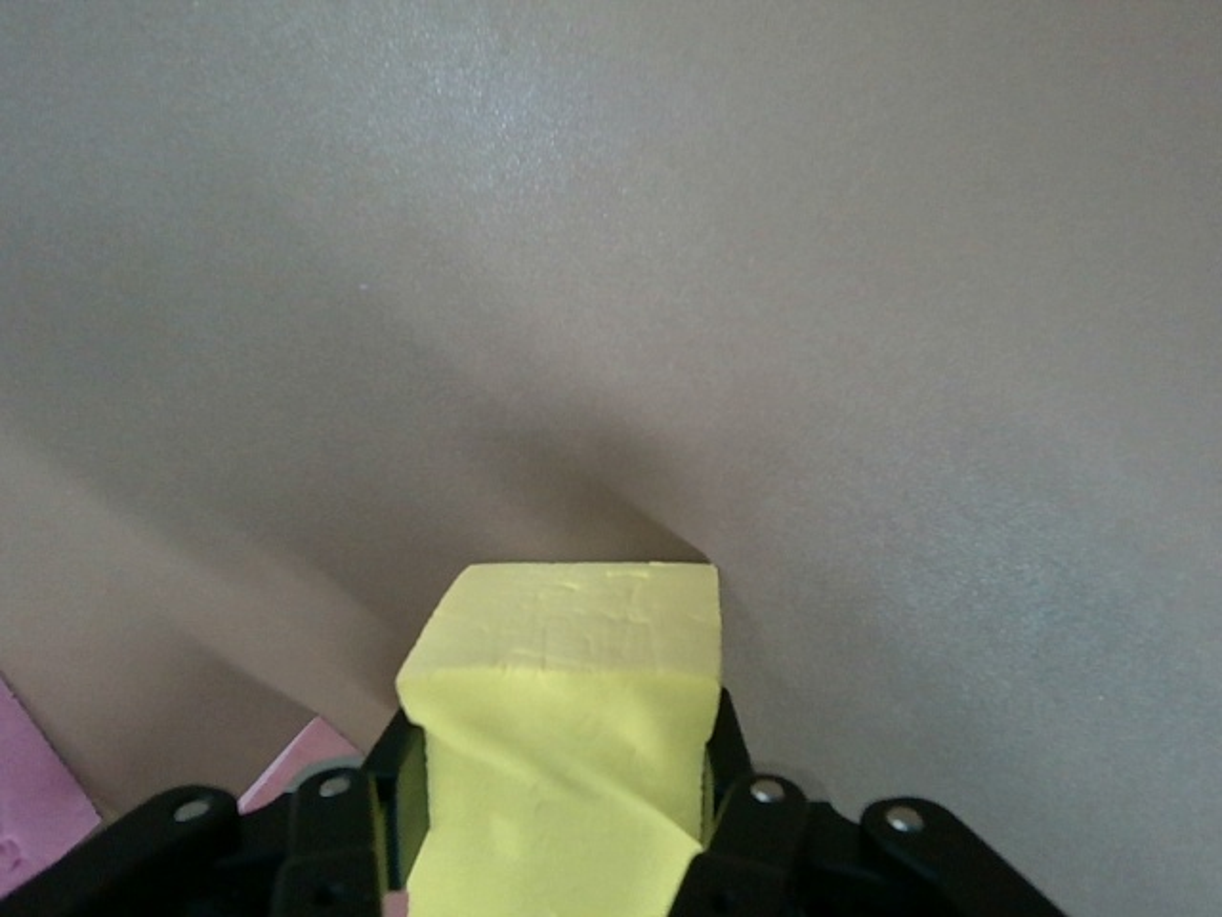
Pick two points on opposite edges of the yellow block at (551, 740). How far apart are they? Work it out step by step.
True size: about 5.2 cm
Edges: (426, 740), (705, 740)
Size in pixels = 705 - 426 = 279 px
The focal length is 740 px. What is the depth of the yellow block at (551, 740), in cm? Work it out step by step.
Distance = focal length * true size / size in pixels = 740 * 5.2 / 279 = 13.8 cm
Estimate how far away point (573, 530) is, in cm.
18.7
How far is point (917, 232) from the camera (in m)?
0.167
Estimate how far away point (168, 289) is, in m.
0.181
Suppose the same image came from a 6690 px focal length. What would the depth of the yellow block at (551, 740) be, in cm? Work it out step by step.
Distance = focal length * true size / size in pixels = 6690 * 5.2 / 279 = 124.7 cm
